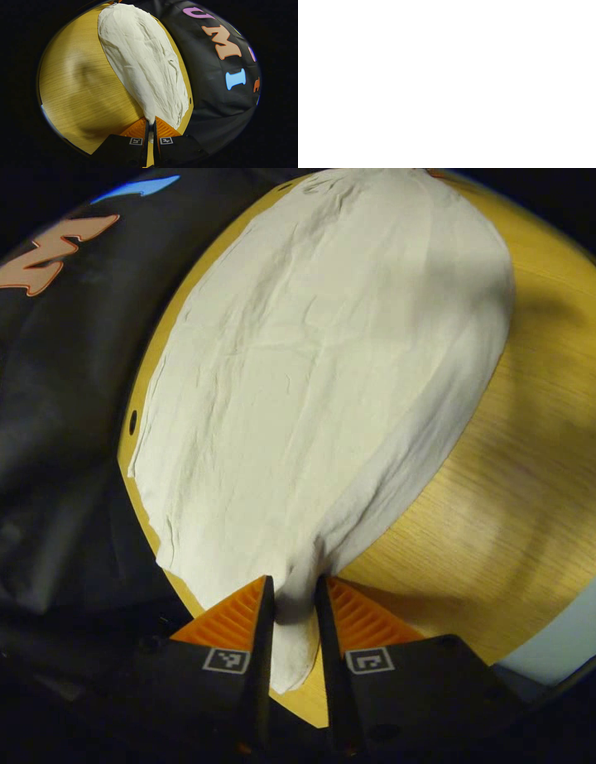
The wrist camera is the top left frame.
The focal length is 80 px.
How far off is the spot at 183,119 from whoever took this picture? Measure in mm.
roughly 336 mm

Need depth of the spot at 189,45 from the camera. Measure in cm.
roughly 50.6 cm

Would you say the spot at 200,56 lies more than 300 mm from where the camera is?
yes

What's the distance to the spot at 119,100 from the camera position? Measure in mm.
roughly 107 mm

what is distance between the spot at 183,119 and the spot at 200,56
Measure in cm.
roughly 55.8 cm

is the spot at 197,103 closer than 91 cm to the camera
yes

